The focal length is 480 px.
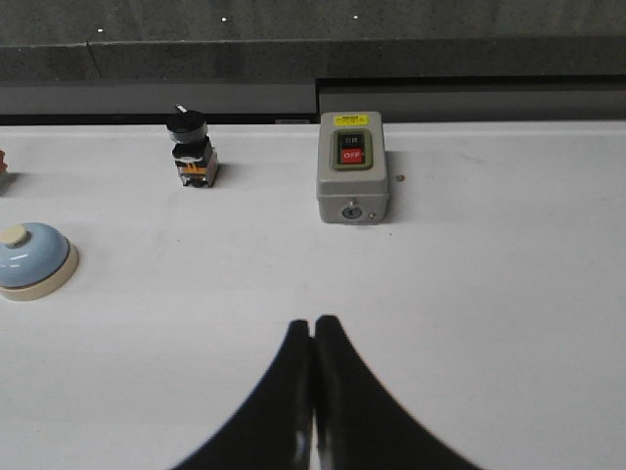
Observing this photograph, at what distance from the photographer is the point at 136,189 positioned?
46.7 cm

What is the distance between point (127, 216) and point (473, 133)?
1.156 ft

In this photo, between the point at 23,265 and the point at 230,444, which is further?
the point at 23,265

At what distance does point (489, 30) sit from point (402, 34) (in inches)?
3.12

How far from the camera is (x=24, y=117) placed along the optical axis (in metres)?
0.561

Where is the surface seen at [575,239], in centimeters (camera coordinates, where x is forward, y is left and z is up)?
(39.3, -21.5, -1.3)

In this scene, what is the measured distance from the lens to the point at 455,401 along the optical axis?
303 mm

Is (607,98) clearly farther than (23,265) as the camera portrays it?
Yes

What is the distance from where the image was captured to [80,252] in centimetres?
41.3

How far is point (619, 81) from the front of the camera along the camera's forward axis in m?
0.475

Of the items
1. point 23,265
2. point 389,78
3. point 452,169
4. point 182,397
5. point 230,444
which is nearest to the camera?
point 230,444

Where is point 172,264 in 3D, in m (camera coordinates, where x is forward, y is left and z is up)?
(0.397, 0.113, -0.034)

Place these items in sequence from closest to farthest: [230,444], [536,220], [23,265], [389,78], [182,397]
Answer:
[230,444] → [182,397] → [23,265] → [536,220] → [389,78]

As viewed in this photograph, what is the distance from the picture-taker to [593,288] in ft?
1.173

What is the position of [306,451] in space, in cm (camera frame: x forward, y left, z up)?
(6.6, 0.0, -3.1)

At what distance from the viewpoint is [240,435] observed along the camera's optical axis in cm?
6.8

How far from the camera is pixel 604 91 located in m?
0.483

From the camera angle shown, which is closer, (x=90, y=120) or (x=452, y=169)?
(x=452, y=169)

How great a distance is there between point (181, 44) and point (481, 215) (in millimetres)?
323

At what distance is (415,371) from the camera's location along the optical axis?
1.046 ft

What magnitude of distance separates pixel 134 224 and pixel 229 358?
6.67 inches

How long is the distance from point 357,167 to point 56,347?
261mm

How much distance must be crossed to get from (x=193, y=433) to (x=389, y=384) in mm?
127
